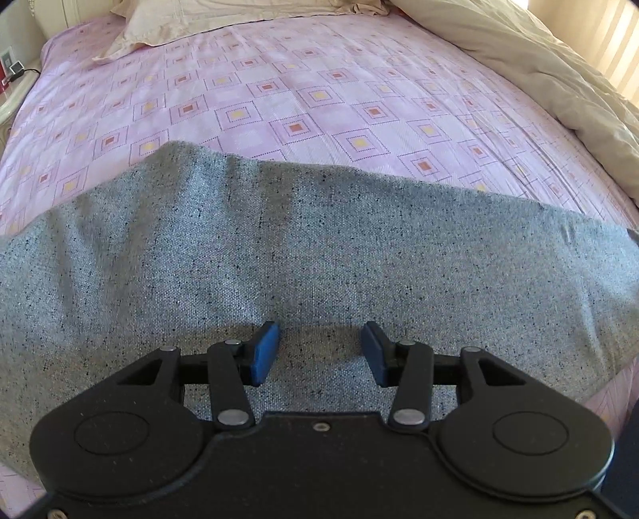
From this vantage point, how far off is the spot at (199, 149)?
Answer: 18.3cm
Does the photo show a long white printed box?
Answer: No
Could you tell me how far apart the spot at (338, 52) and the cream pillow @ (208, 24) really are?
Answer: 28.3cm
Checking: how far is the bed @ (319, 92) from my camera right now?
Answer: 27.5cm
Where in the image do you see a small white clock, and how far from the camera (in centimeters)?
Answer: The camera can't see the small white clock from here.
